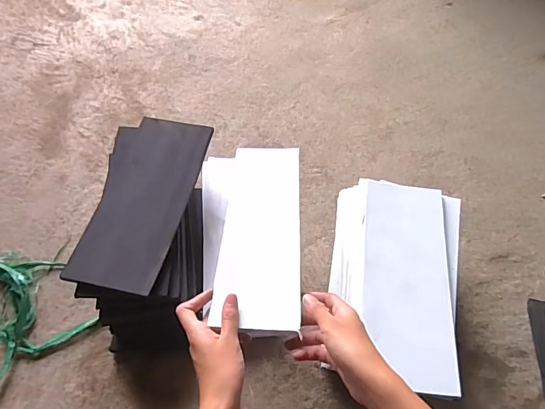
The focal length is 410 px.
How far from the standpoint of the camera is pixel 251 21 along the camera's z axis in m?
1.06

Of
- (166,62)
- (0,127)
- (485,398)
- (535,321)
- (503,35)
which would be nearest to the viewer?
(485,398)

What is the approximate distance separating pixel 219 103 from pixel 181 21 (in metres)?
0.29

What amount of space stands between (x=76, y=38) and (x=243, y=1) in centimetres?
43.0

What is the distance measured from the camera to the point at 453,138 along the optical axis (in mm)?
865

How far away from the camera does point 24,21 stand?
1.00 metres

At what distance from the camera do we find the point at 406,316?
1.730 ft

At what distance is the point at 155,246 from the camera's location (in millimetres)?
552

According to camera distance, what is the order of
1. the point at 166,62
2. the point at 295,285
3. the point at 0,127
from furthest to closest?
the point at 166,62
the point at 0,127
the point at 295,285

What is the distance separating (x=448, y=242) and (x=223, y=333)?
1.139ft

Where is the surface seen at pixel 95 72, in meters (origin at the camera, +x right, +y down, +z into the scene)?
(-0.400, -0.298, 0.928)

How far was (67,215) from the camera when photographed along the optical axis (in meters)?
0.73

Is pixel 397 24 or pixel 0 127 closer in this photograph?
pixel 0 127

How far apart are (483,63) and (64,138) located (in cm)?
97.5

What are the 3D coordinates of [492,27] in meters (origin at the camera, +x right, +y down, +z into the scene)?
(0.586, -0.470, 1.095)

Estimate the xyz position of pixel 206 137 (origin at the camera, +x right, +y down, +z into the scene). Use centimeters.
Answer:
(-10.3, -10.6, 64.9)

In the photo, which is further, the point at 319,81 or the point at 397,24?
the point at 397,24

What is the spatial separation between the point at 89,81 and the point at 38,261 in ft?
1.44

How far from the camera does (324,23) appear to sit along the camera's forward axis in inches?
42.16

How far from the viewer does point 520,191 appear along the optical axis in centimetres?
80.8

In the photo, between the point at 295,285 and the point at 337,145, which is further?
the point at 337,145

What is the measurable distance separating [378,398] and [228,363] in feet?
0.46

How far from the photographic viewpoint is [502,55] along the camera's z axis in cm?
102.0
